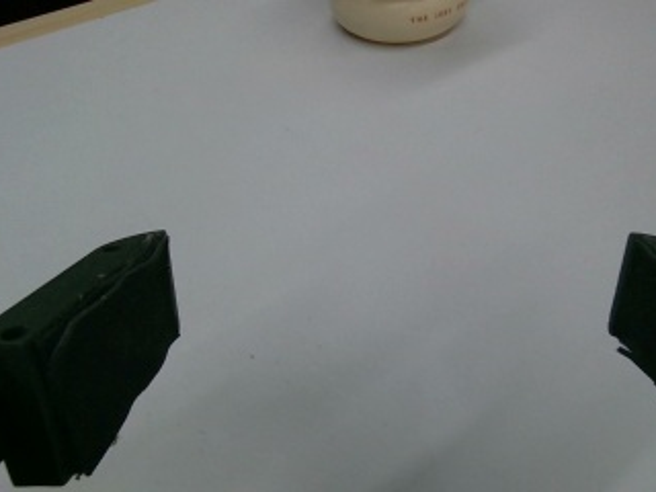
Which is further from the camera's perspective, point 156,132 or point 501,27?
point 501,27

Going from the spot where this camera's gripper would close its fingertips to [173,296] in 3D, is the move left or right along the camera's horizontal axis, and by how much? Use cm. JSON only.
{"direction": "left", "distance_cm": 5.0}

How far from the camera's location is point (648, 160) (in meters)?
0.224

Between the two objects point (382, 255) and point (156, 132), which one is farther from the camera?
point (156, 132)

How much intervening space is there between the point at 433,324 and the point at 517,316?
0.114 ft

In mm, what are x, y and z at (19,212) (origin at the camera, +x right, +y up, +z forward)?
(-157, 17, 239)

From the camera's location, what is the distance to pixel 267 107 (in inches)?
10.99

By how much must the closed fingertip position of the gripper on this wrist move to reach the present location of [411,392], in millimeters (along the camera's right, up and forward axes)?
(12, -52, 52)

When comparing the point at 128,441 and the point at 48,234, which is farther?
the point at 48,234

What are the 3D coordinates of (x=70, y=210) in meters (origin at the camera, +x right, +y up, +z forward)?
(-0.130, 0.018, 0.237)

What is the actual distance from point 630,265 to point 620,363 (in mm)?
104

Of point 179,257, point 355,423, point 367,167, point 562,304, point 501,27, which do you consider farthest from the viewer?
point 501,27

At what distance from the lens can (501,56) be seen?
0.970 ft

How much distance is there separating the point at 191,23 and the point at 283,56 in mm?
95

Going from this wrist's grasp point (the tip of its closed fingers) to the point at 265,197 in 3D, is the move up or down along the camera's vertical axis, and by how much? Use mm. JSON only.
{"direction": "up", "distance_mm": 27}

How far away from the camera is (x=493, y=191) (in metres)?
0.220

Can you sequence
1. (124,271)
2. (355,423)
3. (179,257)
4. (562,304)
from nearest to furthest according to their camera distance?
(124,271) → (355,423) → (562,304) → (179,257)

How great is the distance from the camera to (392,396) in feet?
0.532

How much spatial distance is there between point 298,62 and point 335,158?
10.5cm

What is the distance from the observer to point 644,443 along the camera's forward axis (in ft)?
0.470

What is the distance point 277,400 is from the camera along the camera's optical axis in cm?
16.6

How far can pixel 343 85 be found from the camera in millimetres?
288

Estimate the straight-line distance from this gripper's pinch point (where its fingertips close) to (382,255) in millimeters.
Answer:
92

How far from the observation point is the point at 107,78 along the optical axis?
313 mm

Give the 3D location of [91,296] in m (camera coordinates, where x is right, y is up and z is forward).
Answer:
(-0.036, -0.008, 0.071)

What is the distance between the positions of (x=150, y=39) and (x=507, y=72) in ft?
0.853

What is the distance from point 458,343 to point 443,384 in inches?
0.71
